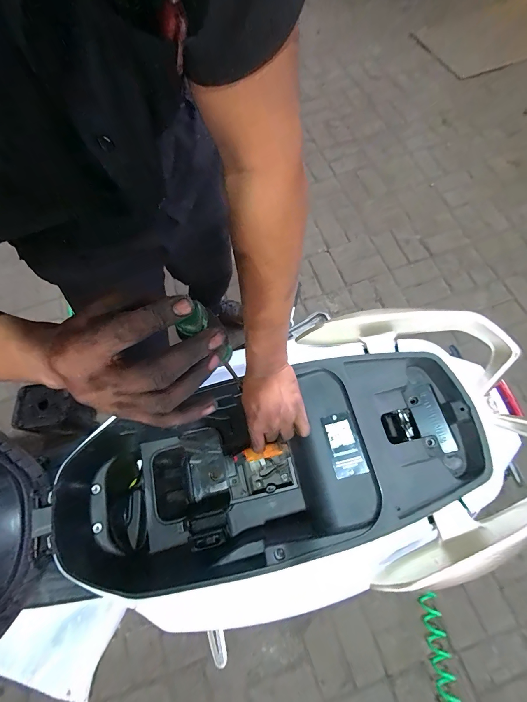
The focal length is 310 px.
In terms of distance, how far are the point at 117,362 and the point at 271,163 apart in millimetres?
186

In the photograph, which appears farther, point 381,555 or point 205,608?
point 205,608

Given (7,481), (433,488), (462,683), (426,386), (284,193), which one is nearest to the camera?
(284,193)

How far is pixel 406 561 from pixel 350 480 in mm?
115

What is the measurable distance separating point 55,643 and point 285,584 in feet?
3.177

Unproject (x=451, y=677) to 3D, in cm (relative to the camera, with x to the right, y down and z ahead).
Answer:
(52.1, 90.3, 85.5)

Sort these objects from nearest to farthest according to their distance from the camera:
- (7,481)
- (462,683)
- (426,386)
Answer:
(426,386) → (7,481) → (462,683)

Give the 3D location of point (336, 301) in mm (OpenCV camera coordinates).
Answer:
(329, -223, 1391)

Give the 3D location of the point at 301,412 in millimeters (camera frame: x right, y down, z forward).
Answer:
(53, 86, 430)

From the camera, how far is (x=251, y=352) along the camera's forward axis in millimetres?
407

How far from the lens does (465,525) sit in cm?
38.5

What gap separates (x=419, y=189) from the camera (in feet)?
5.154

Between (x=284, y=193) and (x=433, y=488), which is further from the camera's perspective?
(x=433, y=488)

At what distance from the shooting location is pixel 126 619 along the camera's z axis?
0.970m

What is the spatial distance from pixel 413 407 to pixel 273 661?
1013mm

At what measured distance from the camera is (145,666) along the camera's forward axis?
94.6cm

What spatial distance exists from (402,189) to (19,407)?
194.0 centimetres

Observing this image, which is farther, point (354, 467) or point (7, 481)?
point (7, 481)

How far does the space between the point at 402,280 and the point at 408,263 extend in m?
0.092

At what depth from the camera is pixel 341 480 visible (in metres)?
0.417

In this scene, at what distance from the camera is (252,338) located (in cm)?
39.5

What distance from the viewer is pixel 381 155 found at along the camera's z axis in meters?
1.643

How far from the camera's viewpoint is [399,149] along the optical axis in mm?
1655
